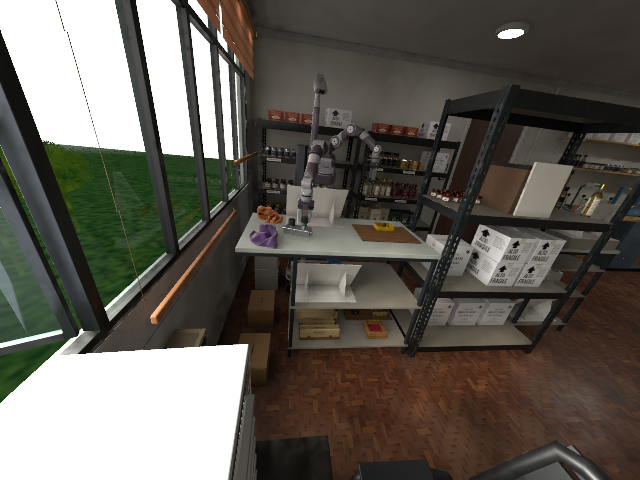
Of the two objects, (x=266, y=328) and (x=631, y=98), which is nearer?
(x=266, y=328)

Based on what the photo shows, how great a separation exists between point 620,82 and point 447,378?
13.280 feet

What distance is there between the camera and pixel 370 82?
257.9 cm

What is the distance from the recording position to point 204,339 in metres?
1.04

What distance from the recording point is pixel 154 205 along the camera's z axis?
3911.6 cm

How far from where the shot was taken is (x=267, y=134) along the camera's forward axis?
268.6 centimetres

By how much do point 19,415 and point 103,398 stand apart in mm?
85

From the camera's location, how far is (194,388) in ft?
1.09

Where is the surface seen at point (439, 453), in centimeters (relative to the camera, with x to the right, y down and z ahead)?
(62.3, 111.3, 116.9)

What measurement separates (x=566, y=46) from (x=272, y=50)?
2730 mm

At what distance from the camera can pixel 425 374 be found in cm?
157.3

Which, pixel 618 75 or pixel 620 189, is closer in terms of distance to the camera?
pixel 618 75

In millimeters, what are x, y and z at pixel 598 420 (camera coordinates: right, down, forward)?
(1745, 1131, 1404)

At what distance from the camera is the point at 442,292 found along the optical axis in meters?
1.46

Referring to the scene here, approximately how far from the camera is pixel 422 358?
1.69 m

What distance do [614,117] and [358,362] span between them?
6.398ft

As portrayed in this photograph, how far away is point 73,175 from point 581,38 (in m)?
21.59

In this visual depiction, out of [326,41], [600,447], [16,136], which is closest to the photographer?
[16,136]

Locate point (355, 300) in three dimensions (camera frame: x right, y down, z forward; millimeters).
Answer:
(239, 407, 1509)

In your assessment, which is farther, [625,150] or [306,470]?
[625,150]

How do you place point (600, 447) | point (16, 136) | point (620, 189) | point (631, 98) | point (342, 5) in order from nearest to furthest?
point (16, 136) < point (600, 447) < point (342, 5) < point (631, 98) < point (620, 189)

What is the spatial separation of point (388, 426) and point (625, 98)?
4.99 meters

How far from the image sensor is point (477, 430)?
1.28m
